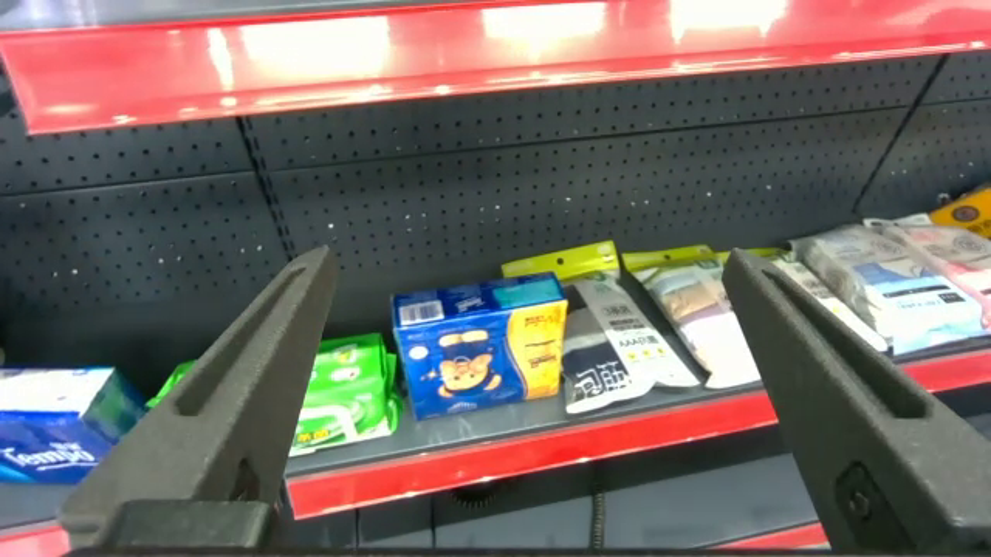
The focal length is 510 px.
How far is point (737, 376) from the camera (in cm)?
55.9
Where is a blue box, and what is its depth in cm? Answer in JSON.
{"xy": [476, 344], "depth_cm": 47.8}
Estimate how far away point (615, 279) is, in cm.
67.1
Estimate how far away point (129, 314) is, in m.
0.637
